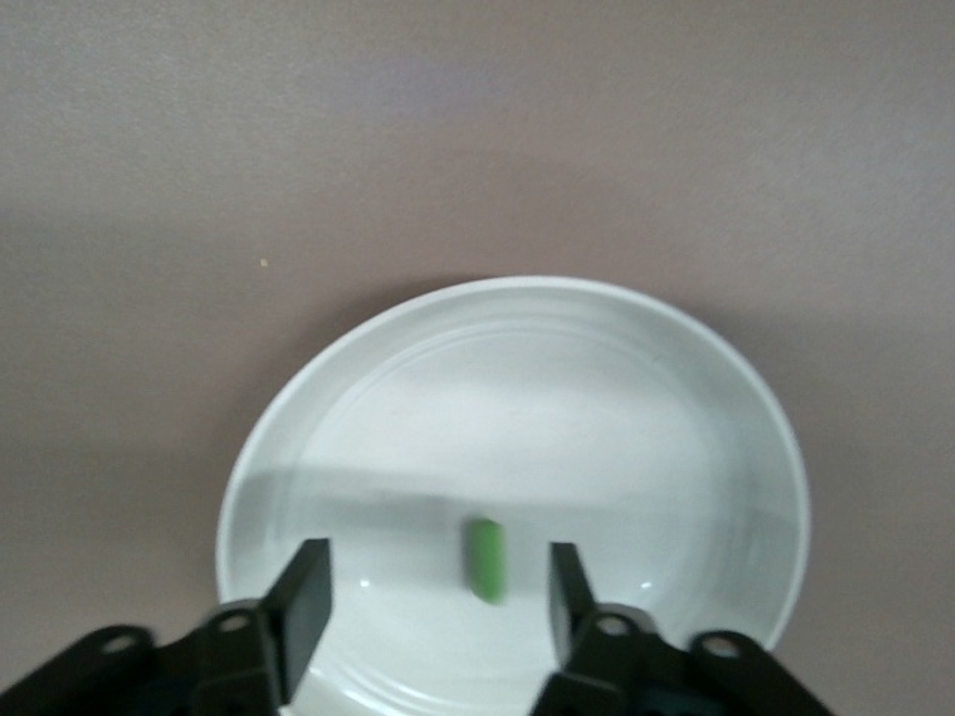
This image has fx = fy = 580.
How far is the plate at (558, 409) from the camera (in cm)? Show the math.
Physical span ≈ 18.8 cm
Opposite edges: (218, 574), (783, 419)
Span in the image = √((783 - 218)² + (574 - 419)²) = 586 px
Depth = focal length · physical span / span in the image = 580 · 18.8 / 586 = 18.6 cm
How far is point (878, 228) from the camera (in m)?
0.199
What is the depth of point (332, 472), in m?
0.199
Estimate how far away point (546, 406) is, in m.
0.200
